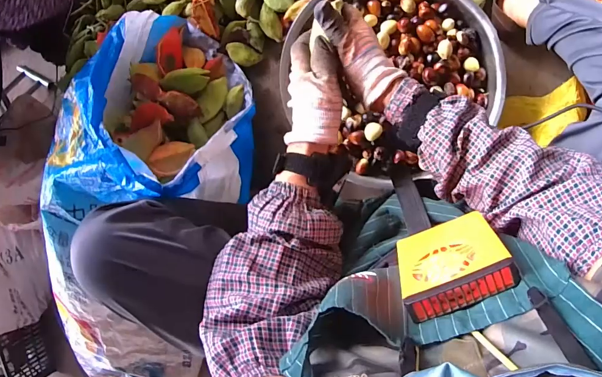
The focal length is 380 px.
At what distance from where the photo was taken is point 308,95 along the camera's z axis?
378mm

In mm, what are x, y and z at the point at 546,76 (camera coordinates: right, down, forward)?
(424, -191, 530)

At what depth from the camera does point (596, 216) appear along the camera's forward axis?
22.7 cm

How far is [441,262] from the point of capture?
27.9 cm

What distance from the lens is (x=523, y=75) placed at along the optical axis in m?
0.569

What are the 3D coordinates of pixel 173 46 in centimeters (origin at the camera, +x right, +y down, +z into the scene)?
(-24.6, -24.8, 63.0)

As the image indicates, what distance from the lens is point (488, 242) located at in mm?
267

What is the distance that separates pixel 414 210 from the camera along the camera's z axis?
37.9 cm

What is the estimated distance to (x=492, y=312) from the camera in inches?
8.73

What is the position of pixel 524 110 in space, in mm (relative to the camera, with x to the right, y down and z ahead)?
(379, -130, 550)

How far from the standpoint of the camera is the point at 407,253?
31.9 cm

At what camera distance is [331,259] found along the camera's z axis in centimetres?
39.0
